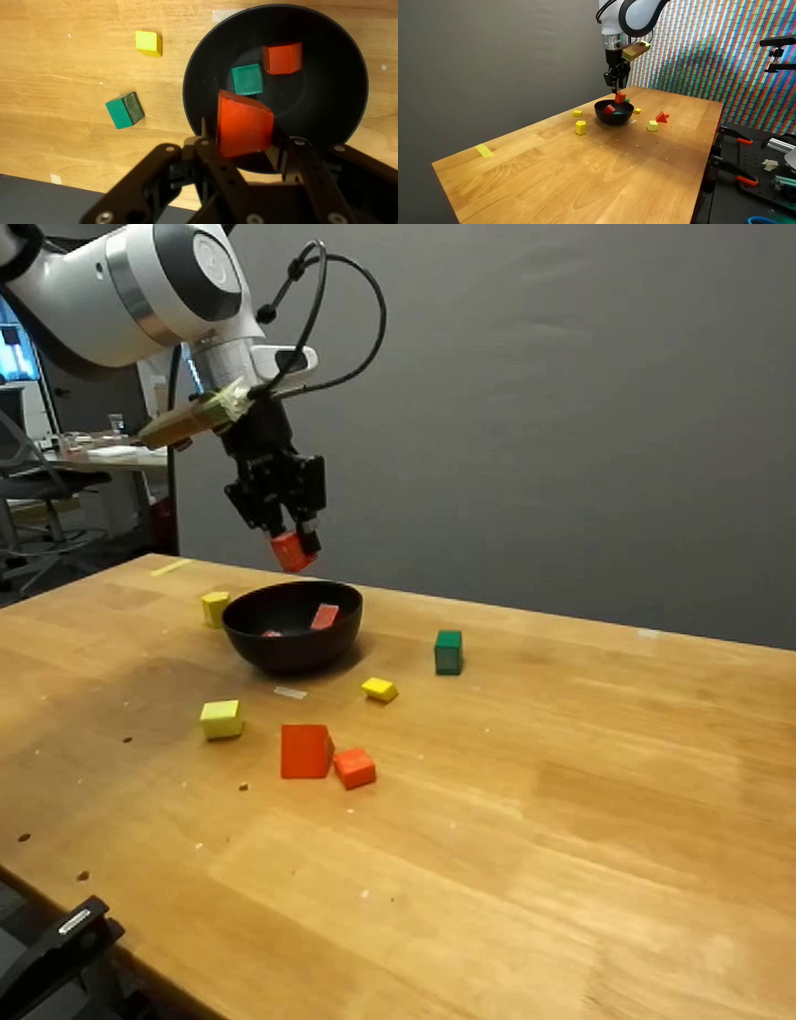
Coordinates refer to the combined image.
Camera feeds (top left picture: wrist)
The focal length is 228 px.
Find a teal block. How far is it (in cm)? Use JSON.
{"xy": [247, 79], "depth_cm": 25.3}
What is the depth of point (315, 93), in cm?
25.9
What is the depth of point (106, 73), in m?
0.330
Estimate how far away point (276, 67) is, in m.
0.229
